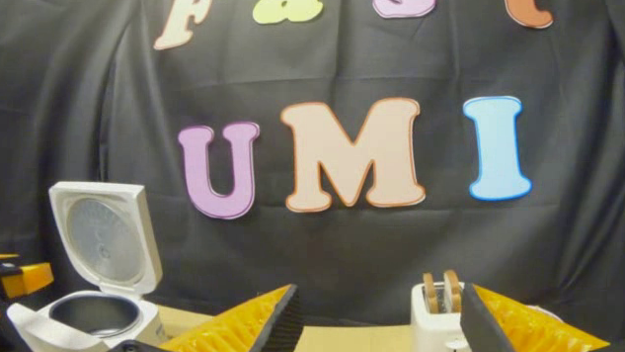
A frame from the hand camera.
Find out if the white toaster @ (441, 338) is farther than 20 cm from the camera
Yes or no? Yes.
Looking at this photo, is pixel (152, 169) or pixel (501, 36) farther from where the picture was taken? Pixel (152, 169).
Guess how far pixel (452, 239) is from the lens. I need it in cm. Roughly 80.5 cm.
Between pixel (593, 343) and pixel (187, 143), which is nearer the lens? Pixel (593, 343).
